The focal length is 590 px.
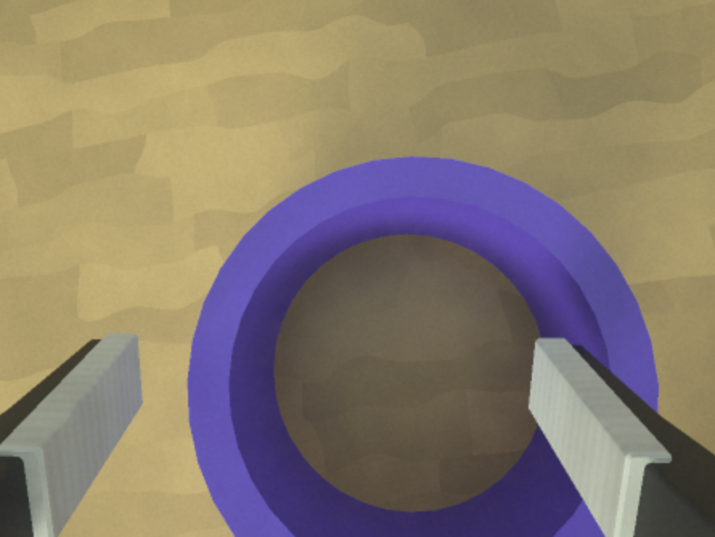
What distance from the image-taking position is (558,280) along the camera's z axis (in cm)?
12.9

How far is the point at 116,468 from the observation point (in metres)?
0.168

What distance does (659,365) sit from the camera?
163 mm

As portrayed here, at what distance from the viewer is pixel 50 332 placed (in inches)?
6.81

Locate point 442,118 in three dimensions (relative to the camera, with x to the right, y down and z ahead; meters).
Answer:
(0.025, -0.045, 0.174)

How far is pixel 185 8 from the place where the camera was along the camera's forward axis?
0.182m

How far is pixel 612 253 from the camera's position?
16.7cm

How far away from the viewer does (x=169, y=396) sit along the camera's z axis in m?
0.169

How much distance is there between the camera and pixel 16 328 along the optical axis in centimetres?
17.4

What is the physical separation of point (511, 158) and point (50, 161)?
0.459 feet

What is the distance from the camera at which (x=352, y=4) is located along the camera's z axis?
17.9cm

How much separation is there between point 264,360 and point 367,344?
0.099ft

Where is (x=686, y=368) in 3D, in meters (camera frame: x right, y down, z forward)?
(0.089, 0.027, 0.163)

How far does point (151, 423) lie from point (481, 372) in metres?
0.094

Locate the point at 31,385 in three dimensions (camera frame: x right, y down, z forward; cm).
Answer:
(-9.5, 3.4, 17.1)
